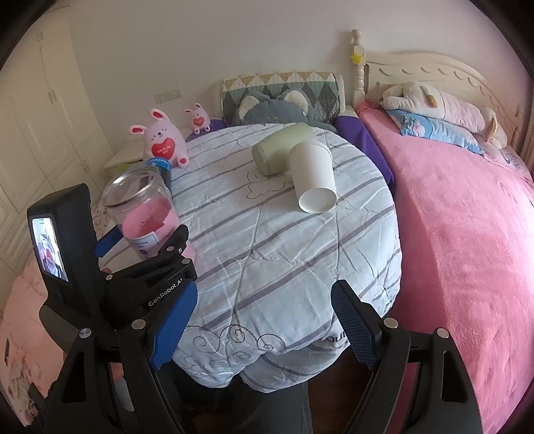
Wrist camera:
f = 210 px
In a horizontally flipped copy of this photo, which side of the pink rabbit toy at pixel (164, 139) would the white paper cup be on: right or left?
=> Left.
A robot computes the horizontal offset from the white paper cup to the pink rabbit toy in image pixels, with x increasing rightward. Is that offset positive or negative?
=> Negative.
